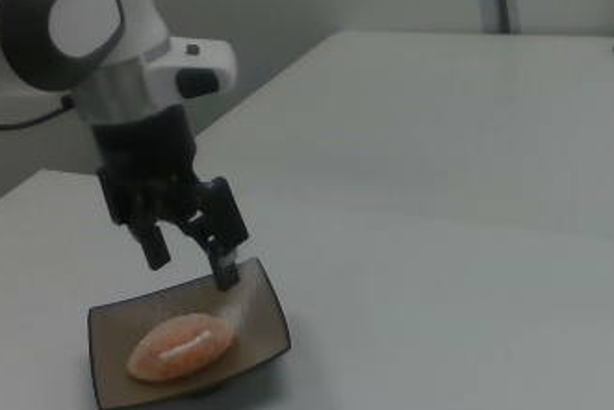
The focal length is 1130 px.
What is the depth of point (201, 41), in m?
0.911
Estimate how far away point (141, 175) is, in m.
0.906
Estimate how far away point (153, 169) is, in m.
0.905
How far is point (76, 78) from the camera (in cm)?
79.5
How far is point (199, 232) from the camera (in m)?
0.937
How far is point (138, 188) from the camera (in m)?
0.959
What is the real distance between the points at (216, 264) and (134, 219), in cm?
9.0
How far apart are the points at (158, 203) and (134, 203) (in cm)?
4.0
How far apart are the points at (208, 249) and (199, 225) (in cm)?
2.2
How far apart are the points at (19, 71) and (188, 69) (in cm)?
14.8
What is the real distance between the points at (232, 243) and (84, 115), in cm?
15.5
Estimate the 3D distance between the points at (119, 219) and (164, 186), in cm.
9.6
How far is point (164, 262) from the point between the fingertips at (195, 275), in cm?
4.4
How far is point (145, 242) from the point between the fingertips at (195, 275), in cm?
5.5
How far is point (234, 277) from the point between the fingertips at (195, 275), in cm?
5.6
